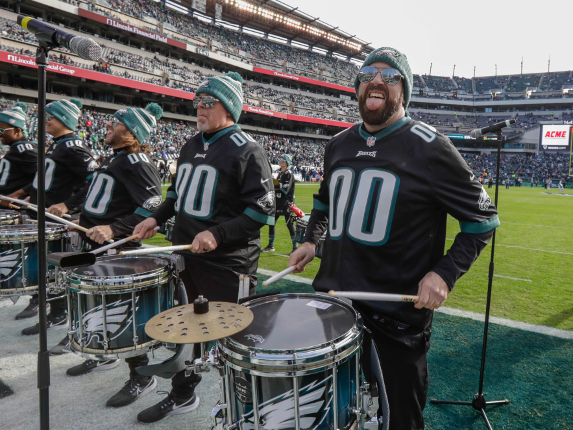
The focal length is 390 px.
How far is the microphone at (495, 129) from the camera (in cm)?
323.4
